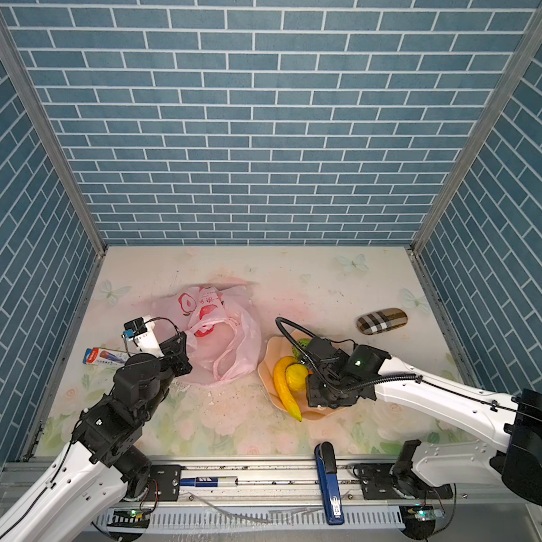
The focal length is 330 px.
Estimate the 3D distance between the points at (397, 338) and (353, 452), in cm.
36.5
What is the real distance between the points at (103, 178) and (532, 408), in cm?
113.0
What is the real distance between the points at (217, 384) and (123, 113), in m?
0.755
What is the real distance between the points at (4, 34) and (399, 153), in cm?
103.8
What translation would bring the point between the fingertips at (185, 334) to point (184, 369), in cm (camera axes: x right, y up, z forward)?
1.6, -5.2, -9.4
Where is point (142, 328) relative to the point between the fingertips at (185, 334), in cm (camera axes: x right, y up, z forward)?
-6.3, 3.1, -10.5
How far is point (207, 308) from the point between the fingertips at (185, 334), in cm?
15.9
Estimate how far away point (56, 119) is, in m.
0.911
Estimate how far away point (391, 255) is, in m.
1.228
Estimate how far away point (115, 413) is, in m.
0.557
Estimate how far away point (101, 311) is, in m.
1.064
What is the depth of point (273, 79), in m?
0.825
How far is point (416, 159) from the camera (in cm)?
100.2
